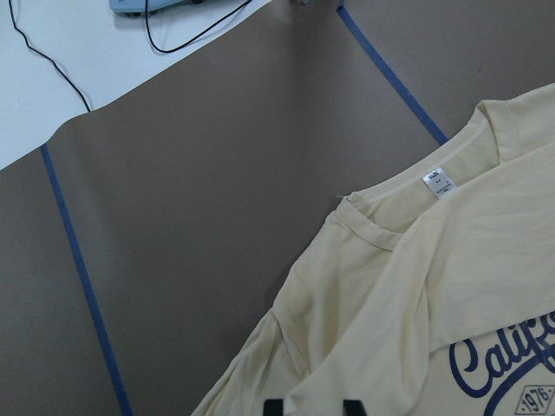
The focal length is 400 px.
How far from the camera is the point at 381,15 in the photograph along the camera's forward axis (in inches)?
17.82

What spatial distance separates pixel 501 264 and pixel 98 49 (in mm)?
671

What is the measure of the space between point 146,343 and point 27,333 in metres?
0.145

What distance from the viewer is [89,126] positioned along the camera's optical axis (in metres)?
0.500

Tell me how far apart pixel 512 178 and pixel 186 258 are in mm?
325

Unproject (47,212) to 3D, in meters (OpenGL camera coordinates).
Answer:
(-0.275, -0.007, -0.476)

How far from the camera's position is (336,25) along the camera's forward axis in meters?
0.461

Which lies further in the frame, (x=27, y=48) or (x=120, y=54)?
(x=27, y=48)

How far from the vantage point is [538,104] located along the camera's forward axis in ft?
1.259

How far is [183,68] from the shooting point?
0.493 meters

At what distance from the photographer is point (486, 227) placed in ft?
1.186

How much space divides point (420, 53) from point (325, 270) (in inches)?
9.97

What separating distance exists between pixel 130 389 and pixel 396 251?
0.950 ft

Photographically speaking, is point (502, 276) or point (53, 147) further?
point (53, 147)

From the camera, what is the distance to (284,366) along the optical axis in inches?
14.37

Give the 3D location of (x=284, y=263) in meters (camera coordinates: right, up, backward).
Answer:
(0.006, -0.056, -0.394)

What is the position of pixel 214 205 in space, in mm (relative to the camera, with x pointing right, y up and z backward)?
(-68, 1, -429)

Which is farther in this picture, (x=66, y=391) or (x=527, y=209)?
(x=66, y=391)

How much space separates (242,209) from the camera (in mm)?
421

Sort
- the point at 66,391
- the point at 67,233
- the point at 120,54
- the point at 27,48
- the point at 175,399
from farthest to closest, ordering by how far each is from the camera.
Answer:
the point at 27,48, the point at 120,54, the point at 67,233, the point at 66,391, the point at 175,399

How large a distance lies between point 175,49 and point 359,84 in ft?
1.117

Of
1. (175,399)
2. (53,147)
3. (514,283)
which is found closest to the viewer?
(514,283)

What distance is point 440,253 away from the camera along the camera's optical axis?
1.193 ft
